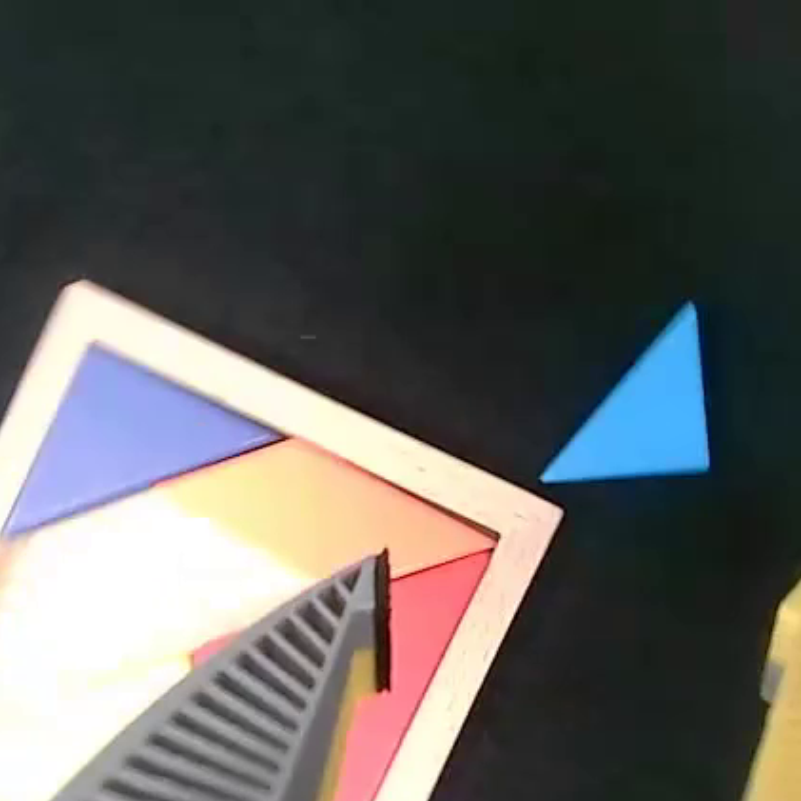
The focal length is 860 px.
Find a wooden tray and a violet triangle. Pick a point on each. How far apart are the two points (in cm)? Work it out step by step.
Wooden tray: pixel (320, 421), depth ≈ 18.7 cm
Violet triangle: pixel (111, 440), depth ≈ 19.5 cm
Gap in the image plane ≈ 4.8 cm
Depth gap = 19.5 - 18.7 = 0.8 cm
Distance = sqrt(gap in the image plane^2 + depth gap^2) = sqrt(4.8^2 + 0.8^2) = 4.9 cm
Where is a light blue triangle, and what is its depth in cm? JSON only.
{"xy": [644, 410], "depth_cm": 18.4}
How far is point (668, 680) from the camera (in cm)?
18.2
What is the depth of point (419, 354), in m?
0.190
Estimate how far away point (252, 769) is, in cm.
8.8
